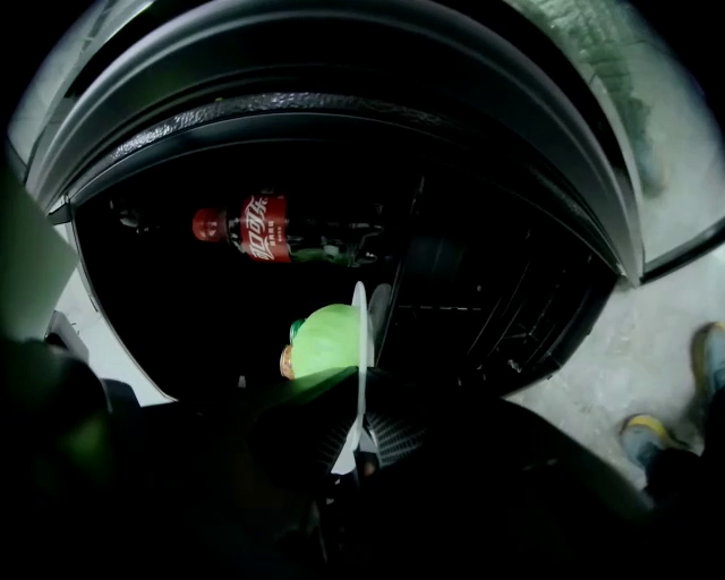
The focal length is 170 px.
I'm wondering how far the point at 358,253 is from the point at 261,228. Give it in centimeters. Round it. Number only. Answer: 6
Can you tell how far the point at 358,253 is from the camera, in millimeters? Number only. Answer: 112
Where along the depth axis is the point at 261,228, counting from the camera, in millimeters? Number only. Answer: 91
